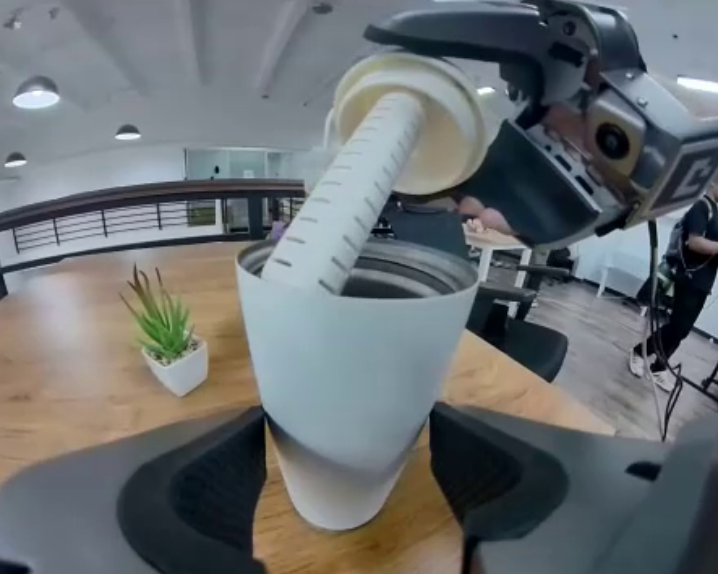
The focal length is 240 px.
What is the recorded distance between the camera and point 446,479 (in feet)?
0.23

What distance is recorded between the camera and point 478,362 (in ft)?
0.97

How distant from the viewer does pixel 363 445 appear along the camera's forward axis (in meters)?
0.07

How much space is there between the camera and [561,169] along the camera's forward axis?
0.11m

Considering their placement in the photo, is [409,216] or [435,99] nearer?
[435,99]

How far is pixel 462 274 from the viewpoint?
0.09m

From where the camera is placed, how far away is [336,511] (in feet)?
0.30

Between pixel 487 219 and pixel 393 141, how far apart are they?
3.38 inches

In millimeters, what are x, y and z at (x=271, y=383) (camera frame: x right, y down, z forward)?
(-26, 29, 68)

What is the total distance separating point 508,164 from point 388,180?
0.313 ft

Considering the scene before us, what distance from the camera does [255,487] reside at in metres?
0.07

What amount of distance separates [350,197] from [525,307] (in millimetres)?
1335

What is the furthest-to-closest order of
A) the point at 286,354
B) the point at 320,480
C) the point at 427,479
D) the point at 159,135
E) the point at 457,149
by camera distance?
1. the point at 159,135
2. the point at 427,479
3. the point at 457,149
4. the point at 320,480
5. the point at 286,354

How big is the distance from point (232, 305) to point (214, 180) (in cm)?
71.4

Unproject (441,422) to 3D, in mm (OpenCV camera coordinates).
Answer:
(29, 47, 77)

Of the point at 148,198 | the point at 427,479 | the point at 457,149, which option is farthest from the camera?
the point at 148,198

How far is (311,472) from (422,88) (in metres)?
0.16

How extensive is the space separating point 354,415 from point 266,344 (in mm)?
32

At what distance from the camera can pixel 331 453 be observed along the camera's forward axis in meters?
0.07

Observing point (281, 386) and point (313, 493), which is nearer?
point (281, 386)

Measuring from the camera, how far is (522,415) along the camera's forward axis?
20.6cm

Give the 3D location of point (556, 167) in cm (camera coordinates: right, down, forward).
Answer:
(11.3, -6.8, 11.1)

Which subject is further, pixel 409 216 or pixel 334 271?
pixel 409 216
